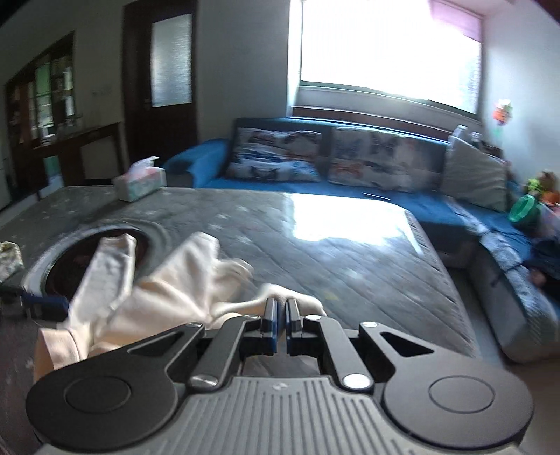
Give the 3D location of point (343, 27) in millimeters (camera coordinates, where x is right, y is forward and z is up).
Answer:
(654, 1929, 2183)

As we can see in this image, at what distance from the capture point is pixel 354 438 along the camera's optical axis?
37 millimetres

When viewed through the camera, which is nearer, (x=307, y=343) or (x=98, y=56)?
(x=307, y=343)

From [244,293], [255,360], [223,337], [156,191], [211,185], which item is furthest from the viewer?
[211,185]

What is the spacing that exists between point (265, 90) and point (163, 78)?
1.213 meters

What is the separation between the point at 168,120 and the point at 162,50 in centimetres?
80.4

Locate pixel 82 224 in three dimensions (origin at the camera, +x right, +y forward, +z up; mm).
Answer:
(-470, 489, 41)

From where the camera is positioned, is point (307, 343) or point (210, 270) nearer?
point (307, 343)

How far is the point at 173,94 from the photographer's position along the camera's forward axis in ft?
7.153

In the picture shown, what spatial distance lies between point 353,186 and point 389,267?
53.14 inches

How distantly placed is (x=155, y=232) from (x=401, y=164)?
1.749 metres

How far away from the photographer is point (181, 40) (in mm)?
1855

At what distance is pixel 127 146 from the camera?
219.1 centimetres

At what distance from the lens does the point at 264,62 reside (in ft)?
5.540

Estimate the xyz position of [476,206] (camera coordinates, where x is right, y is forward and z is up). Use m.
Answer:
(1.454, 1.506, 0.258)

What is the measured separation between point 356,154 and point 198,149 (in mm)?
1083

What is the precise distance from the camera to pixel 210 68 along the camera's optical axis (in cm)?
174.0

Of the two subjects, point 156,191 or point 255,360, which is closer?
point 255,360

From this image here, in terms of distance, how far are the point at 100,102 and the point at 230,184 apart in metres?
1.962

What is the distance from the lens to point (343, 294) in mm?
339

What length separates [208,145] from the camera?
1.682m

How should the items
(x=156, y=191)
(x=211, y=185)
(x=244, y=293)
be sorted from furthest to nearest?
(x=211, y=185)
(x=156, y=191)
(x=244, y=293)

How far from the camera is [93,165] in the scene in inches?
90.45
